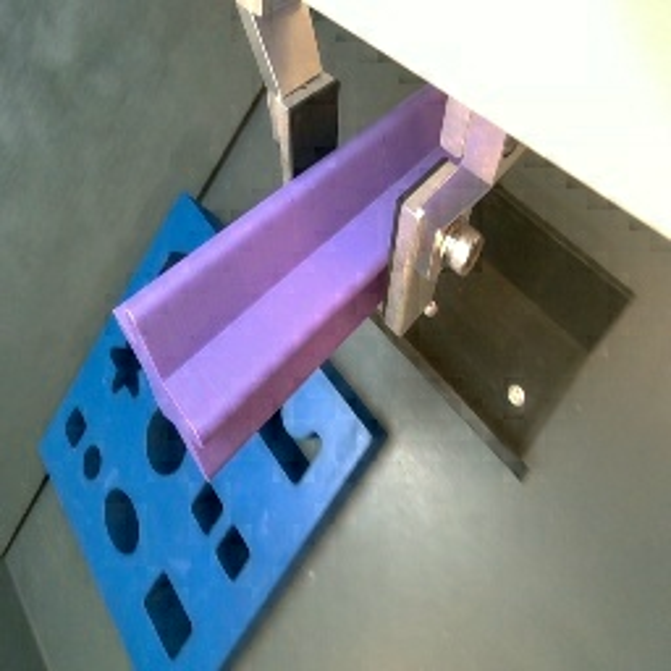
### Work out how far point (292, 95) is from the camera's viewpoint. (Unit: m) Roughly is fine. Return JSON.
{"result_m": 0.14}

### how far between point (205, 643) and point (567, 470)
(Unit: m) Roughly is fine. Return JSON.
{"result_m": 0.27}

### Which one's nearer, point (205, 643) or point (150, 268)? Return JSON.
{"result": "point (205, 643)"}

